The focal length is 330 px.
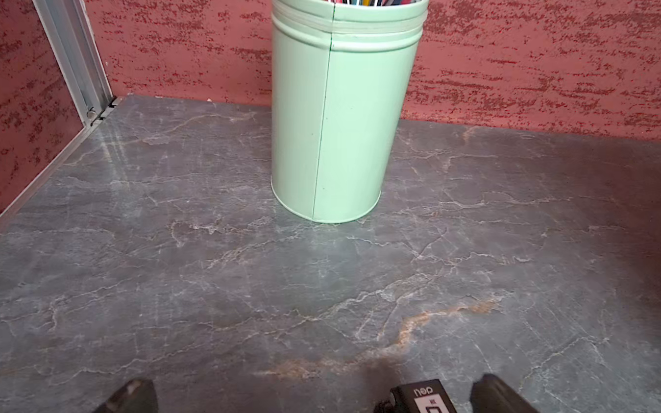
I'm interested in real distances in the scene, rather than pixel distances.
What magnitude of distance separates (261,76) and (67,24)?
0.708 feet

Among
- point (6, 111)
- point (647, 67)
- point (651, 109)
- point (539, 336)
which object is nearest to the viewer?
point (539, 336)

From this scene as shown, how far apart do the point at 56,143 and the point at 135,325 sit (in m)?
0.300

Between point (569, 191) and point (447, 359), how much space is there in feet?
0.804

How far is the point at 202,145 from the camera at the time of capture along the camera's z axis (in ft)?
1.116

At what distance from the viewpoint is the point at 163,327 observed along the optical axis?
0.665 ft

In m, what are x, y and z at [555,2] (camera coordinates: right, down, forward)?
(0.246, -0.210, 0.375)

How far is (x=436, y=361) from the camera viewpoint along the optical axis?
0.210 meters

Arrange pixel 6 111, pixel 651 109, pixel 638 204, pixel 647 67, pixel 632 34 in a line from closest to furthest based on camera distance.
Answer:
pixel 6 111 < pixel 638 204 < pixel 632 34 < pixel 647 67 < pixel 651 109

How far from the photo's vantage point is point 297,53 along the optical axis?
20.1cm

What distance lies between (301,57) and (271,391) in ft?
0.607

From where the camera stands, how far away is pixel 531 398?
20.2cm

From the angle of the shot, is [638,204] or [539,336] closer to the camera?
[539,336]

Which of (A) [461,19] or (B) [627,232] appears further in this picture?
(A) [461,19]

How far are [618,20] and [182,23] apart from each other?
49.7 centimetres

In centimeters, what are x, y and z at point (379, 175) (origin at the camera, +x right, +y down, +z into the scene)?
(3.9, -2.4, 27.6)

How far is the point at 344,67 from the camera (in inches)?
7.80

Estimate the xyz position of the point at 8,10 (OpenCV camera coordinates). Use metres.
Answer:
(-0.312, -0.178, 0.300)

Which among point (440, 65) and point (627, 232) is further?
point (440, 65)

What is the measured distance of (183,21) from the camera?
37.6 cm

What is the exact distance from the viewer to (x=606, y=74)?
1.413ft

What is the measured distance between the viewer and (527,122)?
1.544ft

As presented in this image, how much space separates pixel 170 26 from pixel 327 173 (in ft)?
0.943
